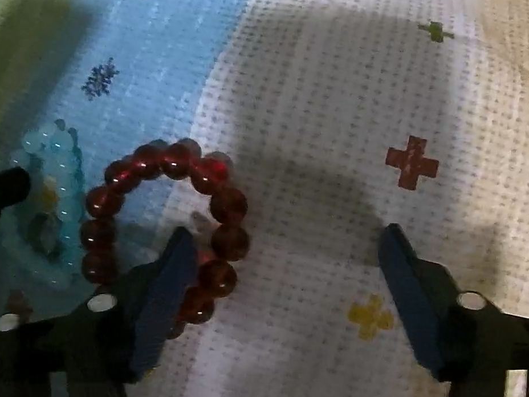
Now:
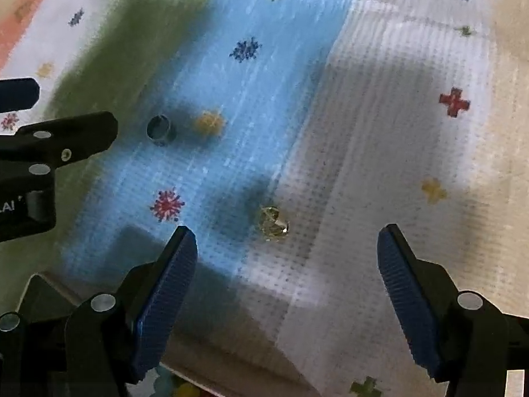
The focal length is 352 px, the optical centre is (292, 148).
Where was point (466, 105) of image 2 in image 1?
[432, 168]
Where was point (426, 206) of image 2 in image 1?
[354, 346]
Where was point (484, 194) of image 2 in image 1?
hidden
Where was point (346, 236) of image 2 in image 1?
[228, 386]
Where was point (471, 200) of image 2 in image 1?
hidden
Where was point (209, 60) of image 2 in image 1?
[55, 98]
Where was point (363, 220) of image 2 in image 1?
[254, 366]
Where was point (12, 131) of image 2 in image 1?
out of view
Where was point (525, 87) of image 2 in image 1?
out of view
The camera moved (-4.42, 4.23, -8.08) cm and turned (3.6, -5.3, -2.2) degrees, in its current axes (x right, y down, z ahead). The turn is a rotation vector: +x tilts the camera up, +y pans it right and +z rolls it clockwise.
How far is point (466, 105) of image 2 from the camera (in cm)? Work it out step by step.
Match in image 1: (432, 168)
Lens distortion: too large to triangulate
Depth ≈ 19.5 cm
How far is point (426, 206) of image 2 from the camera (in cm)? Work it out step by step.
Match in image 1: (354, 346)
Lens distortion: too large to triangulate
Depth ≈ 17.7 cm
